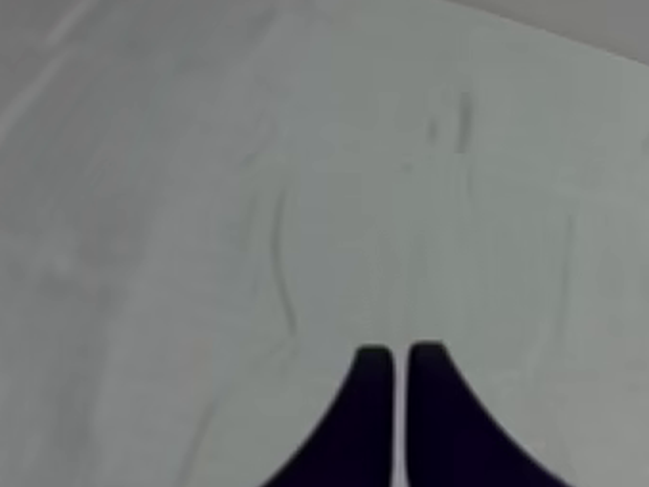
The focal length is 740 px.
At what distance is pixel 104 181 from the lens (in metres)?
0.405

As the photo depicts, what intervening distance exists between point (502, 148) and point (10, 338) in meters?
0.342

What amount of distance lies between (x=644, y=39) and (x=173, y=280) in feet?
1.696

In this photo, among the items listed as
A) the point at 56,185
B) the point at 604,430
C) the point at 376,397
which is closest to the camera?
the point at 376,397

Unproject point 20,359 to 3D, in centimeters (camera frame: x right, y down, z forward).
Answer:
(-14.0, 5.3, 31.6)

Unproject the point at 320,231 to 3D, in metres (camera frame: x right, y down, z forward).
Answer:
(-0.002, -0.007, 0.411)

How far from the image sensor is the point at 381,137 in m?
0.483

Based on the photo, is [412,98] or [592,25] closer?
[412,98]

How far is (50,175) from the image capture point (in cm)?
39.9

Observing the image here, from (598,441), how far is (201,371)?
195mm

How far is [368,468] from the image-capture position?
8.5 centimetres

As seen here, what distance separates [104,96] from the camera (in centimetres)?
45.7

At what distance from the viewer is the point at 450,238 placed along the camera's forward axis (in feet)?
1.393

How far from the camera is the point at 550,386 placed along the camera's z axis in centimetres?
36.2

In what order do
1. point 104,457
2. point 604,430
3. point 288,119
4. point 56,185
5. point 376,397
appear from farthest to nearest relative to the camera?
point 288,119
point 56,185
point 604,430
point 104,457
point 376,397

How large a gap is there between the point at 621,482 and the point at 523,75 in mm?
362

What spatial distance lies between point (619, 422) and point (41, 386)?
0.281 metres

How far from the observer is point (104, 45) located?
0.495 metres

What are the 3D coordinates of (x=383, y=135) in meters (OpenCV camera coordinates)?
(0.039, -0.071, 0.483)

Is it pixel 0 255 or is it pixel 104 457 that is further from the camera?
pixel 0 255

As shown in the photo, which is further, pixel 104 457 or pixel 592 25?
pixel 592 25

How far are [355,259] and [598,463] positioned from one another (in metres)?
0.166

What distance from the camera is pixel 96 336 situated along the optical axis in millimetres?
335
